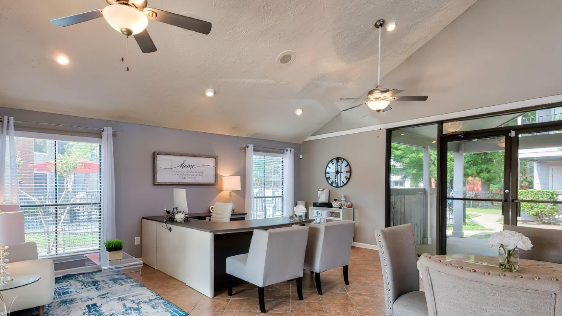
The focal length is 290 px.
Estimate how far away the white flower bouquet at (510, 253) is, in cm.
169.6
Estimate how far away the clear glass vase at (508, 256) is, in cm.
174.5
